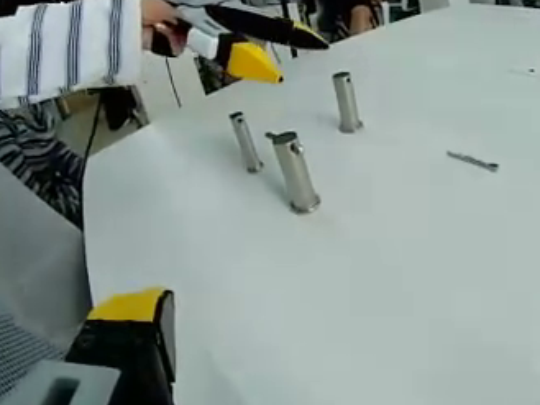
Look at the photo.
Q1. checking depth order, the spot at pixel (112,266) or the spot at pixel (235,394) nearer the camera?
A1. The spot at pixel (235,394).

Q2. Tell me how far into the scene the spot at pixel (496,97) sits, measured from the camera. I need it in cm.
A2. 33.4 cm.

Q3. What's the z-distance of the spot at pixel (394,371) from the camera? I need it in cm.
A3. 15.4 cm.

